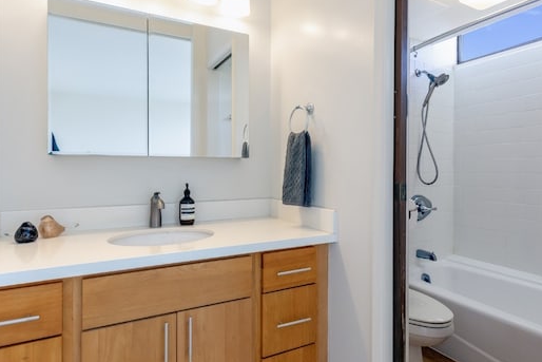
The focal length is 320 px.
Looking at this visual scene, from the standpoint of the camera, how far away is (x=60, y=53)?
1.43 metres

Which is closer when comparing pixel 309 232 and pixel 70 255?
pixel 70 255

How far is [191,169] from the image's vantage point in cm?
177

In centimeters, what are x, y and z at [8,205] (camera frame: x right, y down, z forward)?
(-112, 10, 136)

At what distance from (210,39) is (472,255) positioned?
5.68 ft

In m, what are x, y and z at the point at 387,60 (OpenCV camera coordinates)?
(0.46, -0.48, 1.27)

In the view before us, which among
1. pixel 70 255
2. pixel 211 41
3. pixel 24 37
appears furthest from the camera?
pixel 211 41

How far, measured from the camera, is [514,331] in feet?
4.22

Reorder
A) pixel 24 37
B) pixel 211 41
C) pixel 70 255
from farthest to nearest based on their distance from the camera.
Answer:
pixel 211 41
pixel 24 37
pixel 70 255

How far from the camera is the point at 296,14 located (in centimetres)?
173

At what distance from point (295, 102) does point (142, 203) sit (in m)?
0.97

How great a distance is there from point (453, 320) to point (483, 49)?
3.72 feet

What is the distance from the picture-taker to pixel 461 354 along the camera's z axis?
1300 millimetres

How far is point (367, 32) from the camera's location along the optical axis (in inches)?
51.2

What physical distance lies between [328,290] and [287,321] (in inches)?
9.8

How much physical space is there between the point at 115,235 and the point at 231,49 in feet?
3.88

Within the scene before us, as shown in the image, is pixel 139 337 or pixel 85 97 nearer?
pixel 139 337

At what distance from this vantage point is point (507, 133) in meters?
1.36

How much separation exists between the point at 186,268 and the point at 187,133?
0.80m

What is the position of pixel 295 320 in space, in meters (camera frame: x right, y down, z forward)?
(0.11, 0.61, 1.45)

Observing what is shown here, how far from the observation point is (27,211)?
1397 millimetres

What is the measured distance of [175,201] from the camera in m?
1.72
